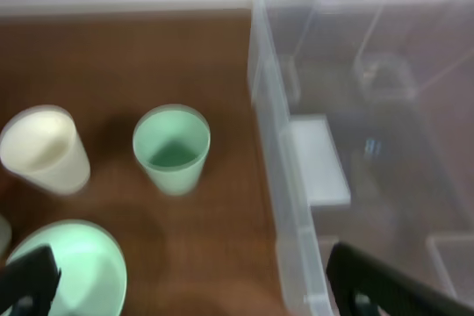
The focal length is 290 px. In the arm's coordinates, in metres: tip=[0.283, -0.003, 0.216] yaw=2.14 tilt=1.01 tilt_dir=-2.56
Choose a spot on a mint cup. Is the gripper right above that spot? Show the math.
Mint cup: pixel (172, 131)
Going straight down, the gripper lands at: (197, 309)
Gap right in the picture ≈ -0.030 m
Gap up in the picture ≈ 0.179 m
Picture right, in the arm's axes = (cos(yaw), sin(yaw)) = (cos(2.14), sin(2.14)) = (-0.539, 0.842)
Picture up, in the arm's axes = (-sin(yaw), cos(yaw)) = (-0.842, -0.539)
Move = gap right × picture right + gap up × picture up = -0.030 × (-0.539, 0.842) + 0.179 × (-0.842, -0.539) = (-0.135, -0.122) m
Target = tip + move = (0.283, -0.003) + (-0.135, -0.122) = (0.148, -0.125) m
Distance to move = √((-0.135)² + (-0.122)²) = 0.182 m
Lined up (within 0.02 m)? 0.182 ≥ 0.02, so no
